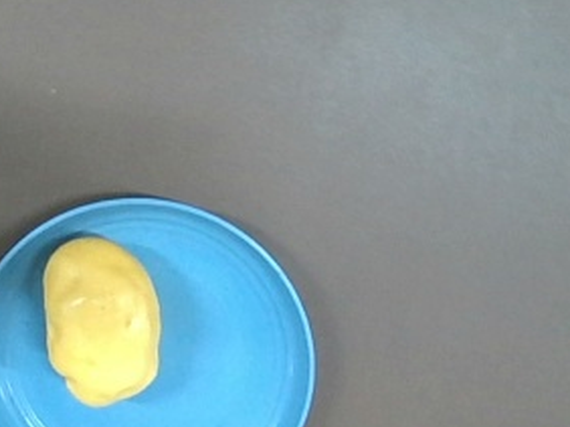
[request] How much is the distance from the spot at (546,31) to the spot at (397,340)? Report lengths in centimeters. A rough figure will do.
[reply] The actual distance between the spot at (546,31) and the spot at (397,340) is close to 18 cm.
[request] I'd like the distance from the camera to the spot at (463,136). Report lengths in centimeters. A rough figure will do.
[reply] The distance between the lens and the spot at (463,136) is 45 cm.
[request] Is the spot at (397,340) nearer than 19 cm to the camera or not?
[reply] nope
